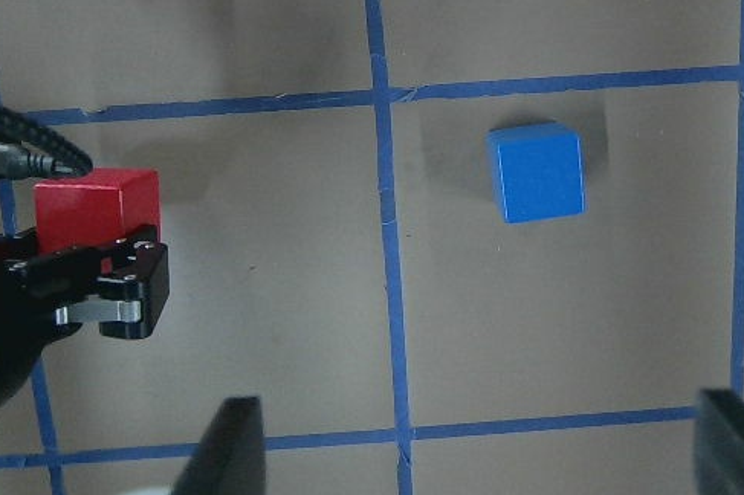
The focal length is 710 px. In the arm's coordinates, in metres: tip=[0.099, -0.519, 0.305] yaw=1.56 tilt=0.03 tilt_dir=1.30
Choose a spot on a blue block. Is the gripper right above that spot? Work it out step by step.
Blue block: at (538, 173)
Spot straight below the gripper: (426, 185)
Offset right in the picture ≈ 0.064 m
Offset up in the picture ≈ 0.014 m
Picture right, in the arm's axes = (cos(yaw), sin(yaw)) = (cos(1.56), sin(1.56)) = (0.011, 1.000)
Picture up, in the arm's axes = (-sin(yaw), cos(yaw)) = (-1.000, 0.011)
Move = offset right · picture right + offset up · picture up = 0.064 · (0.011, 1.000) + 0.014 · (-1.000, 0.011) = (-0.013, 0.064) m
Goal = tip + move = (0.099, -0.519) + (-0.013, 0.064) = (0.086, -0.455) m
Length of the move = √((-0.013)² + 0.064²) = 0.065 m
Lined up (within 0.02 m)? 0.065 ≥ 0.02, so no
